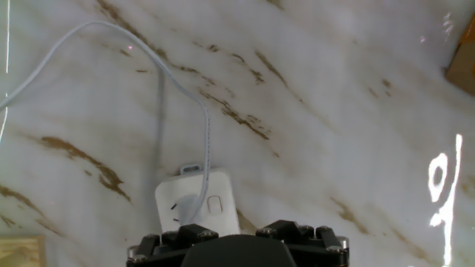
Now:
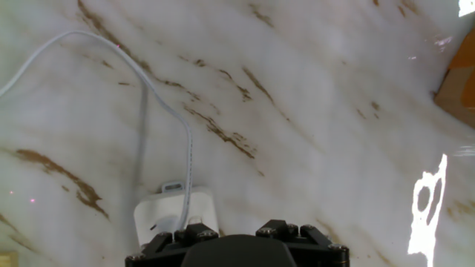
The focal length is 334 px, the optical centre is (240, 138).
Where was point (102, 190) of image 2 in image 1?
[123, 174]
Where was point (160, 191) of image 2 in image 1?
[179, 173]
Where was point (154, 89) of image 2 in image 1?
[170, 74]
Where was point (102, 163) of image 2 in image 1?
[123, 148]
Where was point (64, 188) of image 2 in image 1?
[86, 172]
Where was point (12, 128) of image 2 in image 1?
[36, 117]
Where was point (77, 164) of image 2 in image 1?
[99, 149]
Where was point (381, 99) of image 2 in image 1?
[393, 78]
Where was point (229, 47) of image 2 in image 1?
[241, 31]
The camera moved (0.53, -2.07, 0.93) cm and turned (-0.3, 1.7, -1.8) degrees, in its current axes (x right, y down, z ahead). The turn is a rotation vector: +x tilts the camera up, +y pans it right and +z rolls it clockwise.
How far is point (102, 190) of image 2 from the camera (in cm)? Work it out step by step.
Same point in image 1: (123, 174)
Lens distortion: small
With the camera's turn undone = (123, 174) rotated by (0.3, -1.7, 1.8) degrees = (111, 169)
Disparity in y = 169 - 190 = -21 px
Pixels from centre = 169 - 138 = 31 px
Depth = (focal length * move down - pixels from centre * move ahead) / disparity = (334 * (-2.07) - 31 * 0.93) / (-21) = (-691.38 - 28.83) / (-21) = -720.21 / (-21) = 34.3 cm
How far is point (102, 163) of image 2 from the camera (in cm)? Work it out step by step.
Same point in image 1: (123, 148)
Lens distortion: small
With the camera's turn undone = (123, 148) rotated by (0.3, -1.7, 1.8) degrees = (112, 142)
Disparity in y = 142 - 163 = -21 px
Pixels from centre = 142 - 138 = 4 px
Depth = (focal length * move down - pixels from centre * move ahead) / disparity = (334 * (-2.07) - 4 * 0.93) / (-21) = (-691.38 - 3.72) / (-21) = -695.1 / (-21) = 33.1 cm
